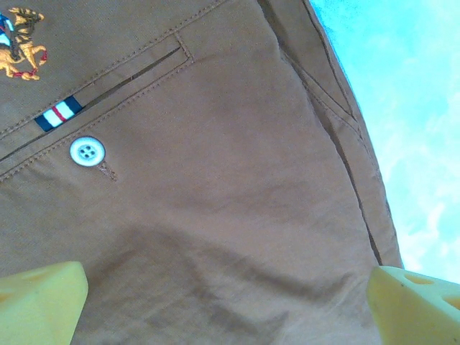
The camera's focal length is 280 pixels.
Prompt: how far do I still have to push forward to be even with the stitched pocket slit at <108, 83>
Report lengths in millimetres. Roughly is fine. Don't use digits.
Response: Eighty-five millimetres.

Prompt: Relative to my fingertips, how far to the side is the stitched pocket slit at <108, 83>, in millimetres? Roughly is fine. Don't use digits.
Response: Left by sixty-three millimetres.

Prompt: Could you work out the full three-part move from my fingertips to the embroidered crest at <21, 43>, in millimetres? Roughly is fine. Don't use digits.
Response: Left by ninety-eight millimetres, up by seventy millimetres and forward by seventy-seven millimetres.

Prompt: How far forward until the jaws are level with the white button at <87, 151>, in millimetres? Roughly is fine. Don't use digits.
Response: Seventy-two millimetres.

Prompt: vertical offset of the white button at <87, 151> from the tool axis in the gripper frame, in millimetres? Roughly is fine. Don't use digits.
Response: Up by seventeen millimetres.

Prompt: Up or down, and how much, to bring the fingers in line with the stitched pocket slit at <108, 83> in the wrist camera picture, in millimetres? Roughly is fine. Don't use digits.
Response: Up by fifty millimetres.

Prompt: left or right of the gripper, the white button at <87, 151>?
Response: Left.

